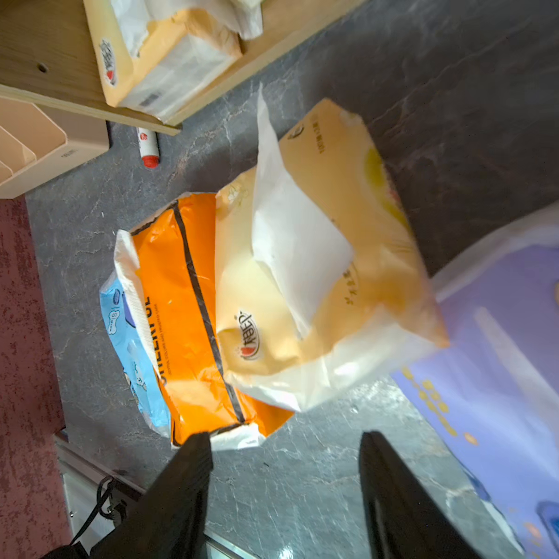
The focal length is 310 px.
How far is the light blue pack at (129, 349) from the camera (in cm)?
28.7
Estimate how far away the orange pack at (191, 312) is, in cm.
18.7
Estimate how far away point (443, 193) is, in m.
0.174
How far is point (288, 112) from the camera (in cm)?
22.1
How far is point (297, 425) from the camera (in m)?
0.255
